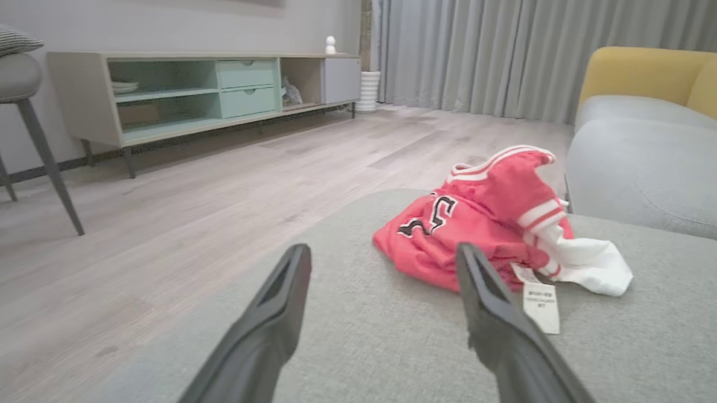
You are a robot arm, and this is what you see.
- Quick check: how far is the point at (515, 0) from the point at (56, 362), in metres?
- ~3.883m
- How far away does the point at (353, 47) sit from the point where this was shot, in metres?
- ~3.595m
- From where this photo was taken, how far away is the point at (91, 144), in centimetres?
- ~179.9cm
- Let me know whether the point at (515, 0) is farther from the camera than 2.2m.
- yes
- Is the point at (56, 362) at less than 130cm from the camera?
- yes
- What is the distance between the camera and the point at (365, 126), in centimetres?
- ~288.8cm
